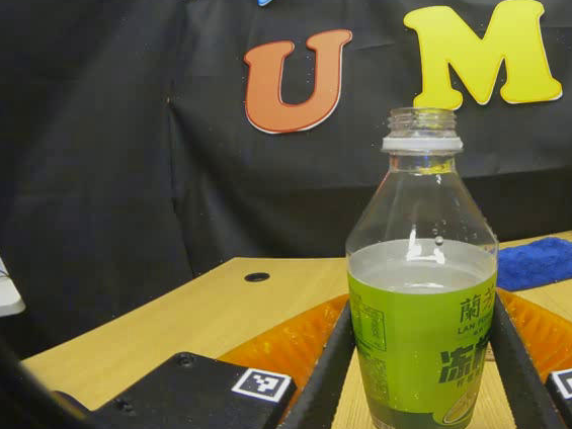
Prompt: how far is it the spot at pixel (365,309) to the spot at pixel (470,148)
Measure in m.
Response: Around 0.559 m, point to point.

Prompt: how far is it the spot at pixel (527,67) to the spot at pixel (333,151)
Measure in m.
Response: Around 0.463 m, point to point.

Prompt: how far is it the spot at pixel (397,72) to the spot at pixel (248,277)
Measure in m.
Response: Around 0.566 m, point to point.

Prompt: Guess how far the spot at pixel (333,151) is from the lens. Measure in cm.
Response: The spot at pixel (333,151) sits about 66.6 cm away.

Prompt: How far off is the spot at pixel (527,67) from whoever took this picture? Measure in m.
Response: Estimated at 0.431 m.

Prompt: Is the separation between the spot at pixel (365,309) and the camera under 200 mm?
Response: Yes

